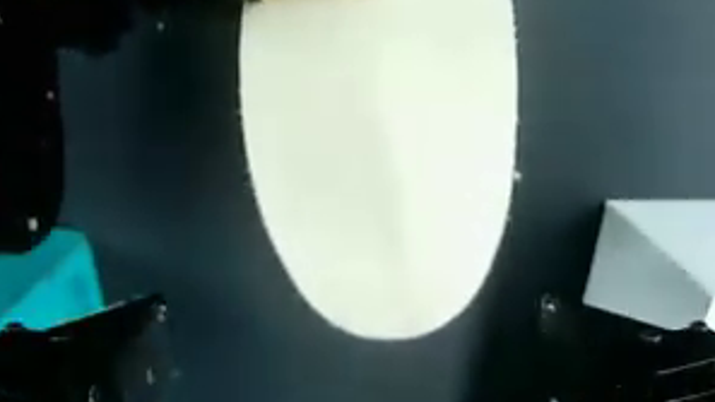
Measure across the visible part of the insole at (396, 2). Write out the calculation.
Real size ~ 7.6 cm
Opposite edges: (261, 2), (511, 2)
Size in the image = 511 - 261 = 250 px
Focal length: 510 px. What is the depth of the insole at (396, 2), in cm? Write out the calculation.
Distance = focal length * real size / size in the image = 510 * 7.6 / 250 = 15.5 cm
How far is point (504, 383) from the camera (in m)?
0.376
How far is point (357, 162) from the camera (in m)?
0.148
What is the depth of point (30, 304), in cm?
26.4
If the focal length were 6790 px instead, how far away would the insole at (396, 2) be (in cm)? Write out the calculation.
Distance = focal length * real size / size in the image = 6790 * 7.6 / 250 = 206.4 cm
